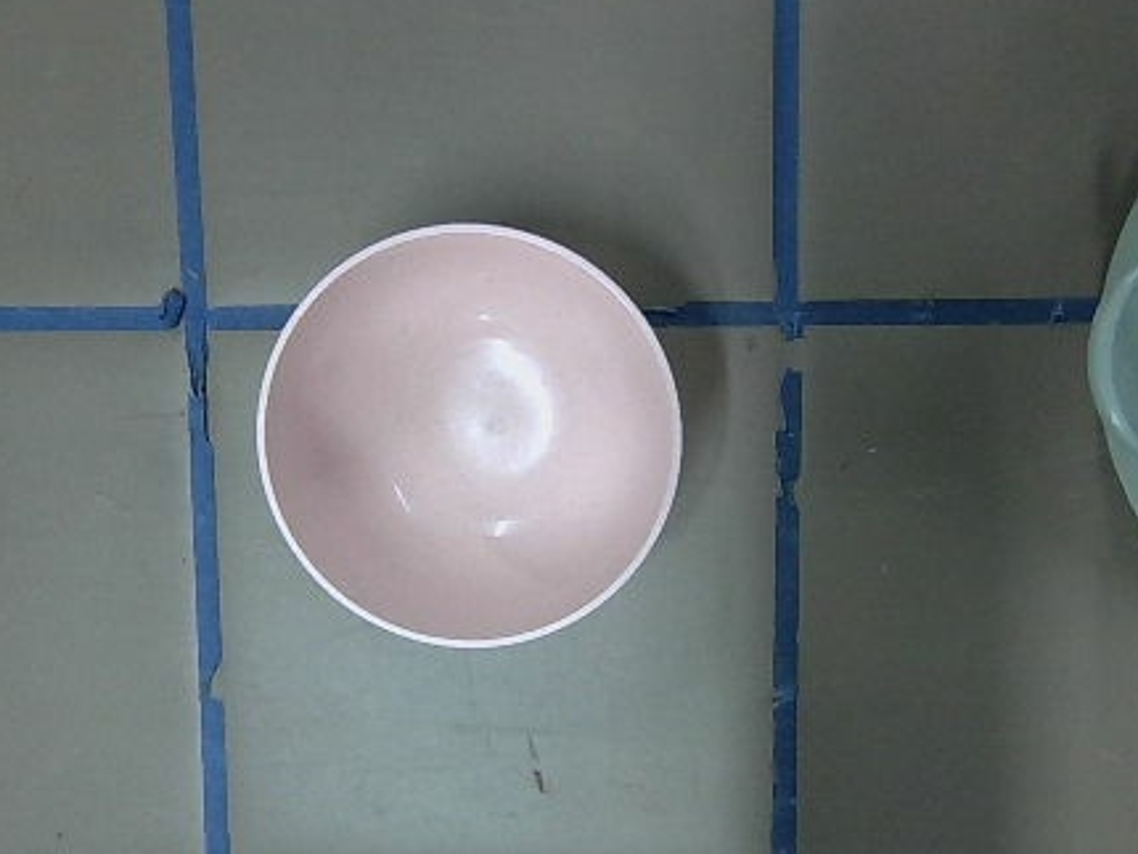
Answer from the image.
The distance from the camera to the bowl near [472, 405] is 48.9 centimetres.
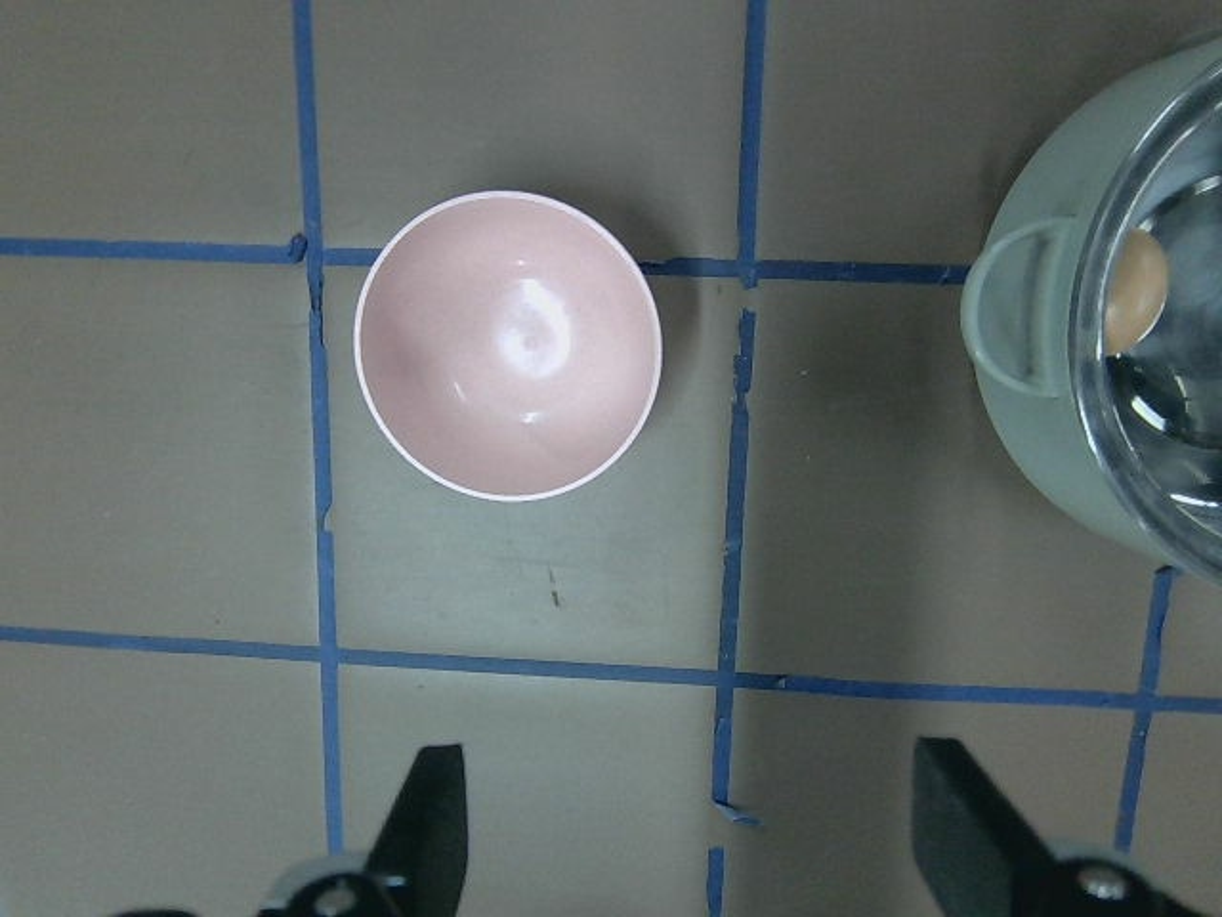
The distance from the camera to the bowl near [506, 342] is 48.6 centimetres.
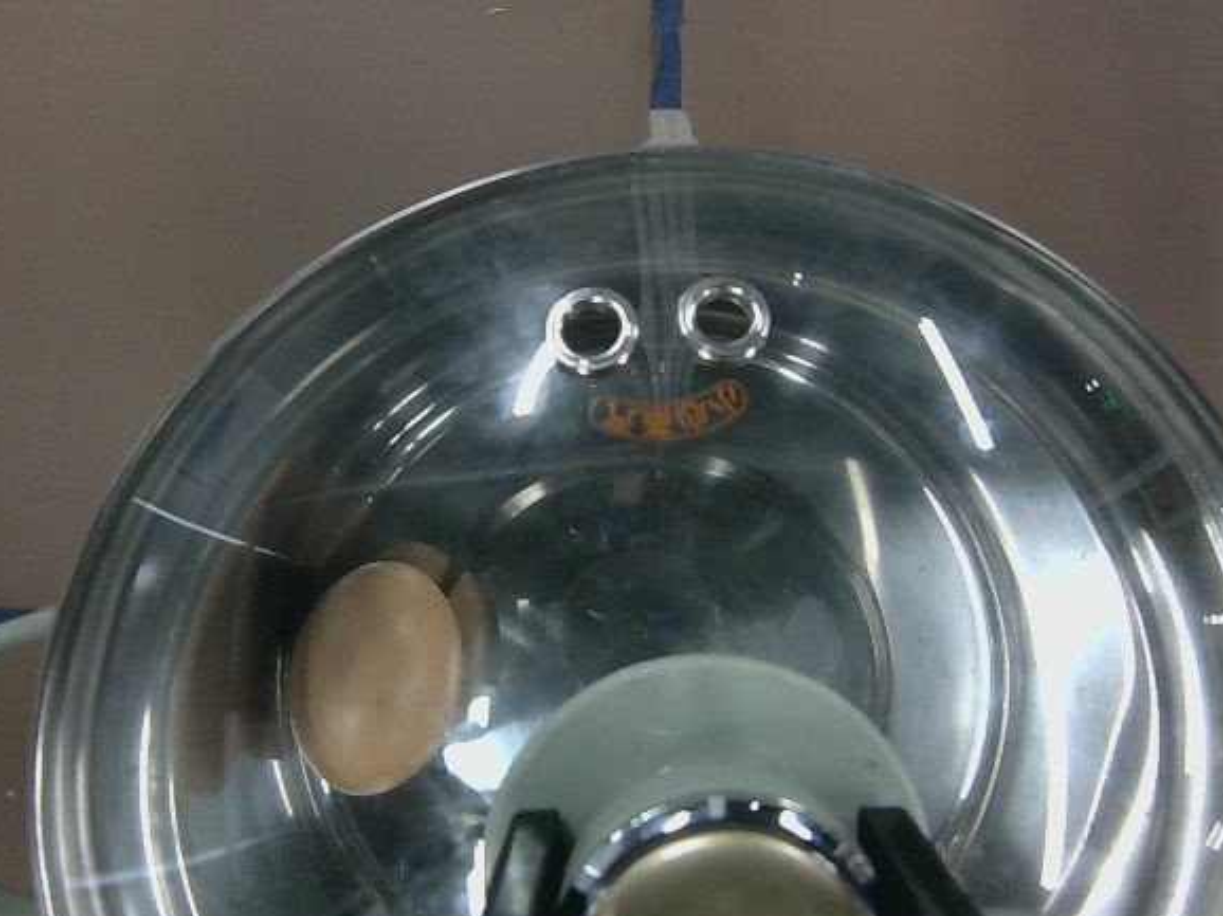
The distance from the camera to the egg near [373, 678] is 23.7 centimetres.
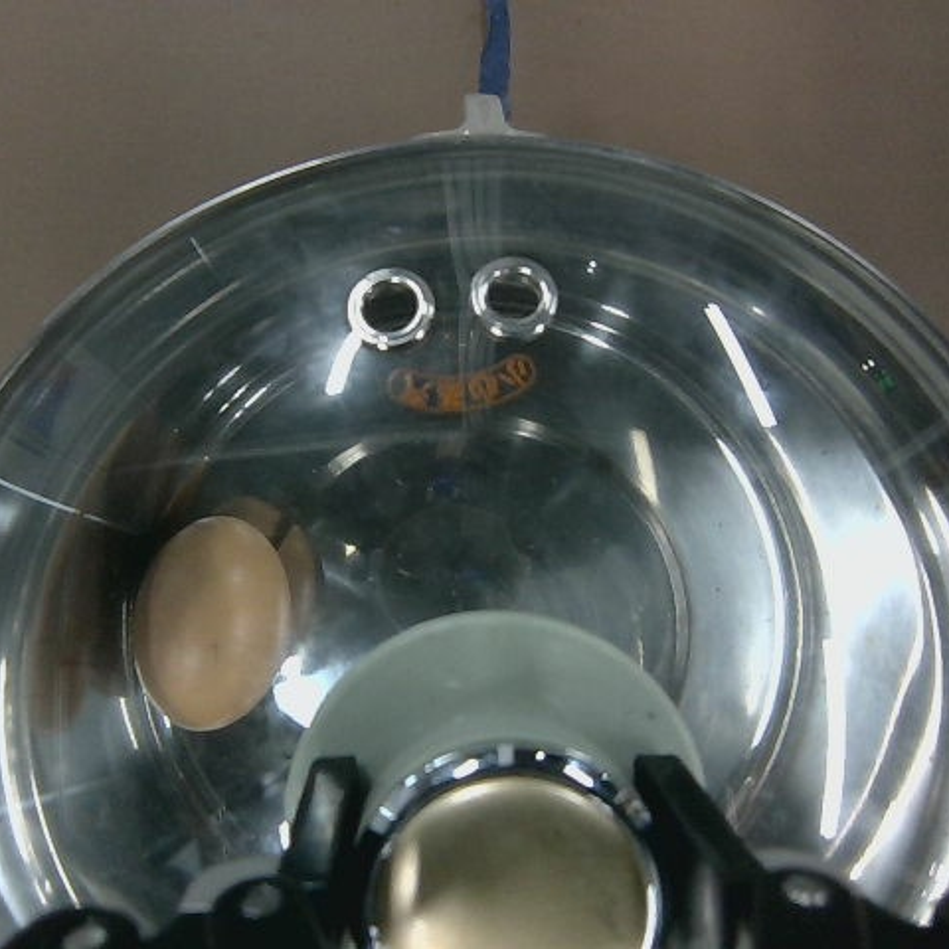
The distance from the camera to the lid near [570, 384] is 25.6 centimetres.
